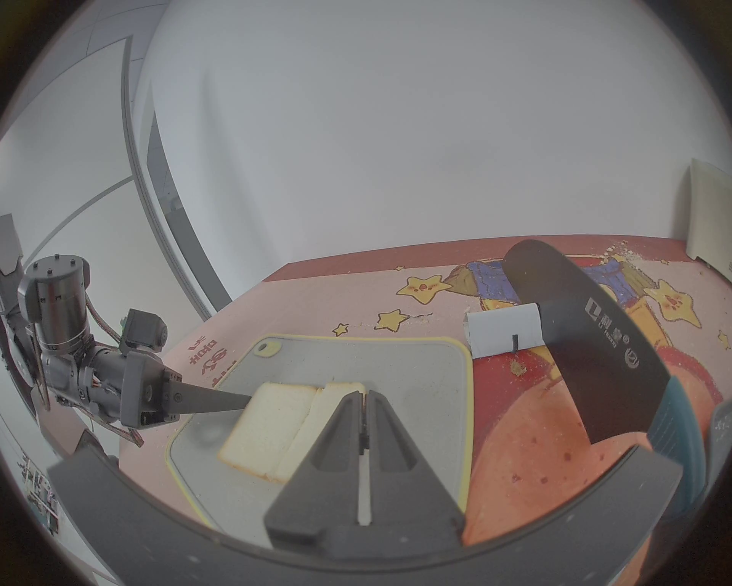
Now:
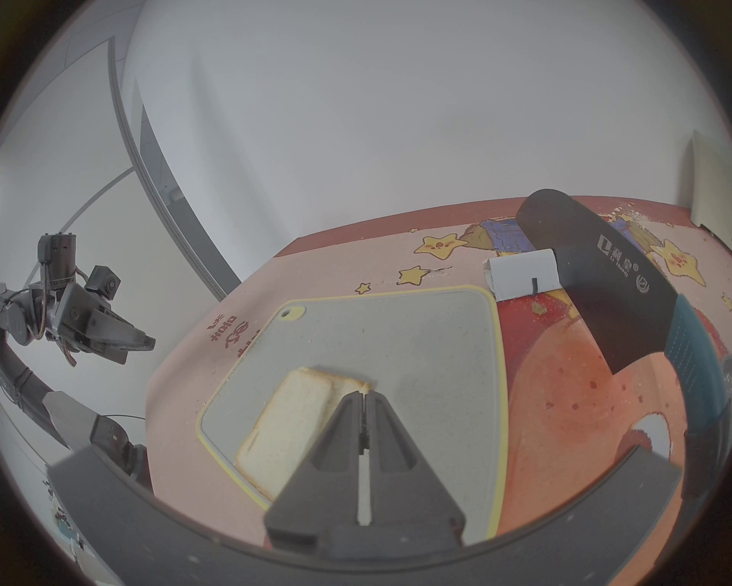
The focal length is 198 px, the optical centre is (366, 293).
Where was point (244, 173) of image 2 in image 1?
[241, 193]
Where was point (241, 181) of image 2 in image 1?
[238, 201]
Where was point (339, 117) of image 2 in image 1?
[335, 148]
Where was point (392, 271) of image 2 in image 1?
[371, 313]
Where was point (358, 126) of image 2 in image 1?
[352, 158]
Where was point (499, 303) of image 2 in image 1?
[475, 361]
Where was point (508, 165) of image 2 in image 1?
[499, 204]
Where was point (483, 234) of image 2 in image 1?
[468, 277]
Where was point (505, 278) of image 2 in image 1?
[483, 334]
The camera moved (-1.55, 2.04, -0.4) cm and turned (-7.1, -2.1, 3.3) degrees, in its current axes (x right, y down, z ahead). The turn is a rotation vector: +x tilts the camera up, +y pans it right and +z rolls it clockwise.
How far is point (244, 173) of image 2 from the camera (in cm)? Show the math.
Same point in image 1: (241, 193)
Lens distortion: too large to triangulate
Depth ≈ 53.2 cm
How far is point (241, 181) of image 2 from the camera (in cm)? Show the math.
Same point in image 1: (238, 201)
Lens distortion: too large to triangulate
Depth ≈ 56.3 cm
